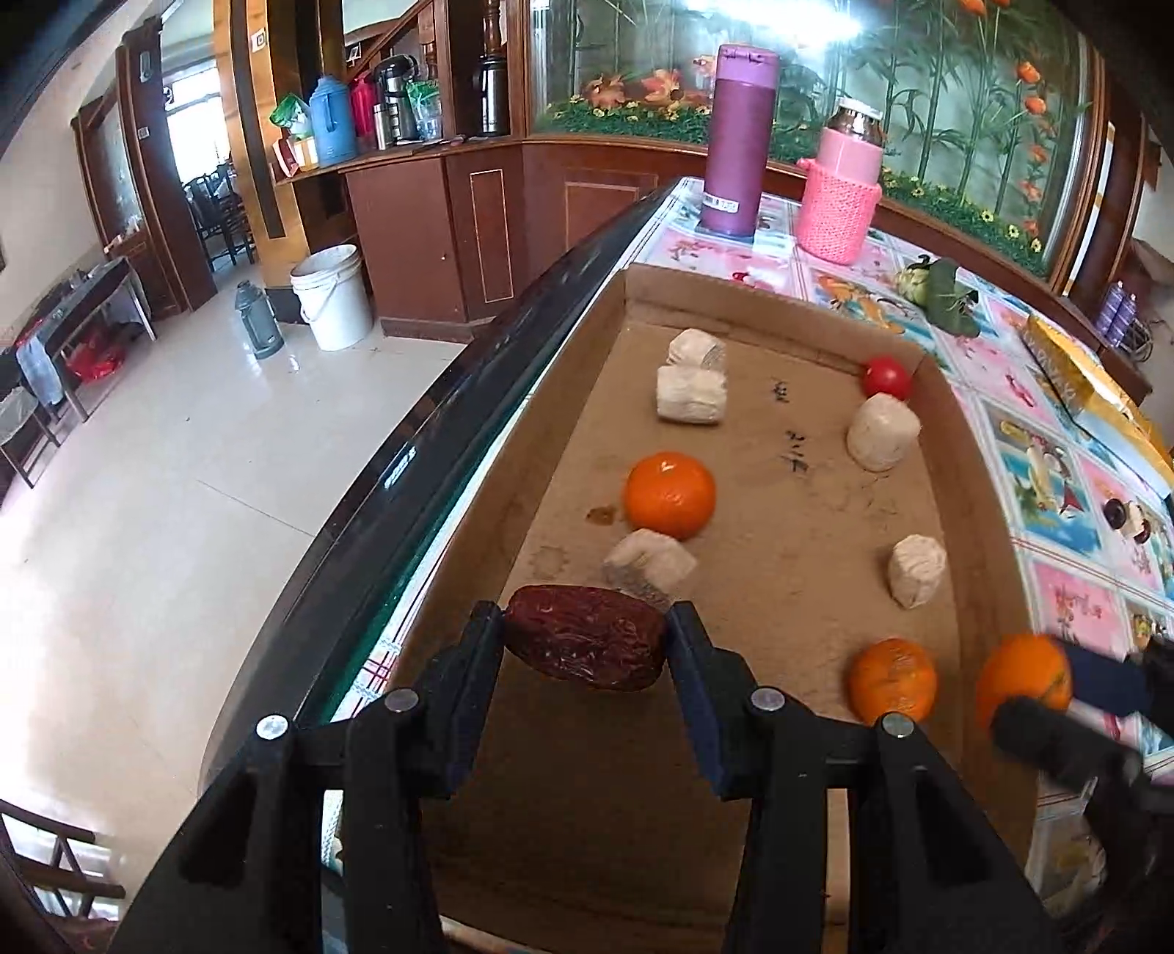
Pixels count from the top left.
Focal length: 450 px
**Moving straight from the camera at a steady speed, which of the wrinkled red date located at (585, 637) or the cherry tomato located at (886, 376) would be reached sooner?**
the wrinkled red date

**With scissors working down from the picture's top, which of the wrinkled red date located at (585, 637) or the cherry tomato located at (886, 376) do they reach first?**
the cherry tomato

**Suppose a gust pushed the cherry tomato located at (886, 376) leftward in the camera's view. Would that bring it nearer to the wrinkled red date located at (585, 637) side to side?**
yes

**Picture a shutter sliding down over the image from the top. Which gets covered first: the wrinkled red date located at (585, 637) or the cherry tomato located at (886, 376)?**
the cherry tomato

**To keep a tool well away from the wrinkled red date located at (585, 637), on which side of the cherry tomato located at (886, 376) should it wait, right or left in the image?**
right

